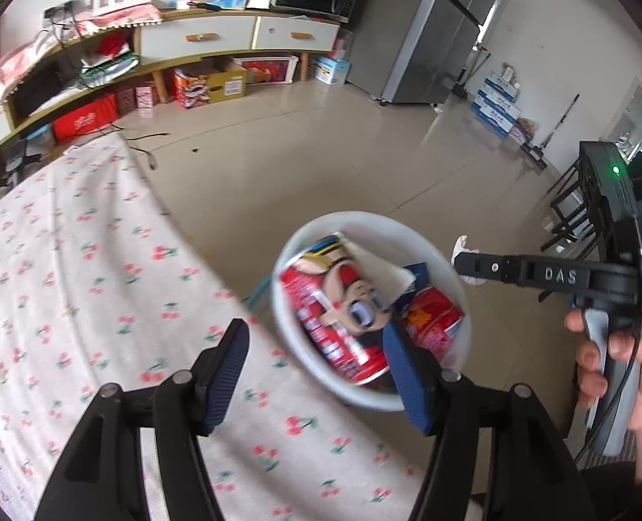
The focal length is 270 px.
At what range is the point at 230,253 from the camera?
548 millimetres

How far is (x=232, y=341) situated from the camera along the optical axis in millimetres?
95

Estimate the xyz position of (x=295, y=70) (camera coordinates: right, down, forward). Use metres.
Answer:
(-0.130, -1.008, 1.143)

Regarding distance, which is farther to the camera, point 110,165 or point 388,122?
point 388,122

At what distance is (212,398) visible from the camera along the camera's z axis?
0.067m

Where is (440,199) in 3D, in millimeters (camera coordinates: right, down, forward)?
(441, -223, 891)

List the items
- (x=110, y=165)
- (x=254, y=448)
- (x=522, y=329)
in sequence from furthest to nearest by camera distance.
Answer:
(x=522, y=329) → (x=110, y=165) → (x=254, y=448)

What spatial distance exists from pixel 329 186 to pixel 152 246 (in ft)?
2.073

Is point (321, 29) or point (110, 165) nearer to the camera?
point (110, 165)

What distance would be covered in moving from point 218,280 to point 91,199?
0.513 ft

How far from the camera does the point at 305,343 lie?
0.168 meters

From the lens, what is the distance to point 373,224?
27.5 cm

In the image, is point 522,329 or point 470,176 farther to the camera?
point 470,176

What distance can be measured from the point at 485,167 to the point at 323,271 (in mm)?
1562

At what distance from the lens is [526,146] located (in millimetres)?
2038

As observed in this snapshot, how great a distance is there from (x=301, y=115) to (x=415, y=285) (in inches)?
37.74

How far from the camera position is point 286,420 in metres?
0.136

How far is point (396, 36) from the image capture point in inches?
37.38

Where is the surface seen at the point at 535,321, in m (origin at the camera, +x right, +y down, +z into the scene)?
(0.766, 0.221, 0.701)

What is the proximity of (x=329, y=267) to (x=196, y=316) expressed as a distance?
3.60 inches

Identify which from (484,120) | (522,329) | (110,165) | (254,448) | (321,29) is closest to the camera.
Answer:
(254,448)

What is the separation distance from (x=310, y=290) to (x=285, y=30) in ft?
4.125

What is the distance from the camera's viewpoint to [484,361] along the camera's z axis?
1.861ft
